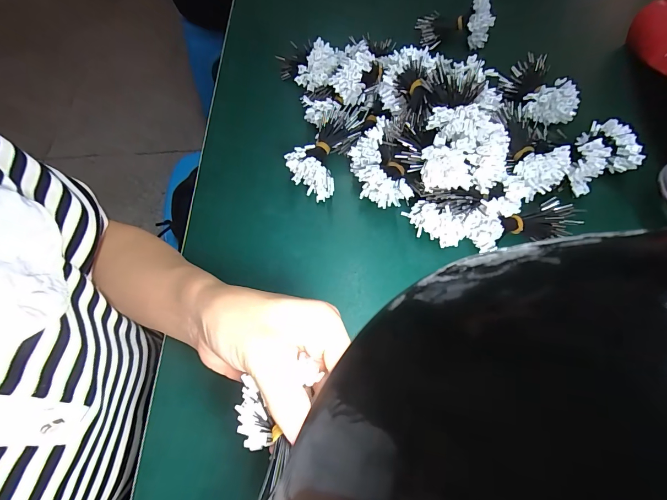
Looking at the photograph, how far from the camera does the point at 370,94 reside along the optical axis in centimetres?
37.3

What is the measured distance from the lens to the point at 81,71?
1.784 meters

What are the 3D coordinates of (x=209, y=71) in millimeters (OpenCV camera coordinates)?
(-402, -575, 1076)

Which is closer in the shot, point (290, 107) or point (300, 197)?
point (300, 197)

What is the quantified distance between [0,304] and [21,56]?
2339mm

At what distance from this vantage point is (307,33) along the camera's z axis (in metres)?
0.902

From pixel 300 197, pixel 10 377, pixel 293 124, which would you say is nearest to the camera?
pixel 10 377

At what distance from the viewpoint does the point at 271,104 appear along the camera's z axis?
426mm

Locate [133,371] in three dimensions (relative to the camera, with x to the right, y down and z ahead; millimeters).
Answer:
(-172, 104, 286)

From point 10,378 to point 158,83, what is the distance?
6.551 feet

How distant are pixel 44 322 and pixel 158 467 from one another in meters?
0.131

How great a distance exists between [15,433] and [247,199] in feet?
0.808

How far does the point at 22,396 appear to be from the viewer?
191 millimetres

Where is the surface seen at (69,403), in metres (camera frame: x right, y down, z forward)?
(-0.166, 0.096, 0.210)

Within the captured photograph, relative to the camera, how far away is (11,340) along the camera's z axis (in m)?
0.181

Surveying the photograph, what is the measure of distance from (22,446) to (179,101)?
6.368 ft

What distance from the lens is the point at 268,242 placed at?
1.092ft

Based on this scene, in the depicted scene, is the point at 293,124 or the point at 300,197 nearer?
the point at 300,197

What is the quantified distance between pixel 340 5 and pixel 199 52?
478 mm

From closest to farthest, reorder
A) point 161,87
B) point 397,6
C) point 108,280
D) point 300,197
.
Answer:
point 108,280 < point 300,197 < point 397,6 < point 161,87

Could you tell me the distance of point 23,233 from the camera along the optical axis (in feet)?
0.684

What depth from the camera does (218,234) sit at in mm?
343

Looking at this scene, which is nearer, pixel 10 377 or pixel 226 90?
pixel 10 377
